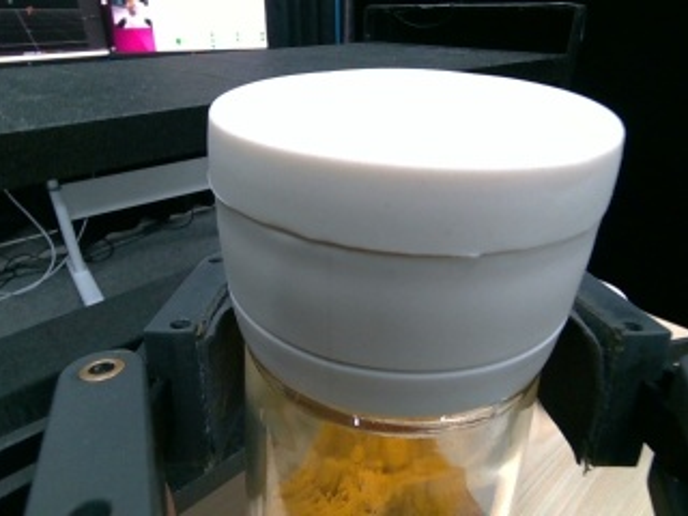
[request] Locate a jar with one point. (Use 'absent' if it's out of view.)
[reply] (416, 291)
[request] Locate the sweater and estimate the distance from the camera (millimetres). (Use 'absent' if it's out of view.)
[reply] absent
